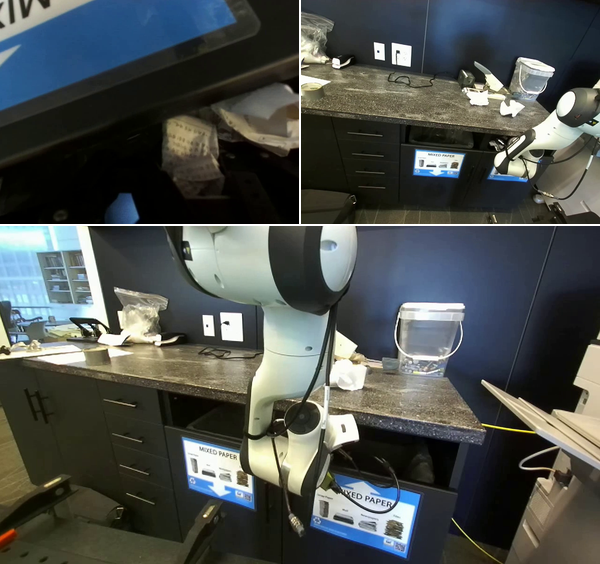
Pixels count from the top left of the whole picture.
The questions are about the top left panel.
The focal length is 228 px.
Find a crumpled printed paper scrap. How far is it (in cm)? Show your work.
Location: (192, 146)
Opposite edges: (161, 161), (219, 152)
Size in the image = sqrt((219 - 161)**2 + (161 - 152)**2) = 59 px
Real size ~ 2.9 cm
Depth = focal length * real size / size in the image = 228 * 2.9 / 59 = 11.2 cm
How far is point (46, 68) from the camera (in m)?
0.103
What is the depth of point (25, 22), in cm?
11.5
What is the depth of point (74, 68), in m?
0.099
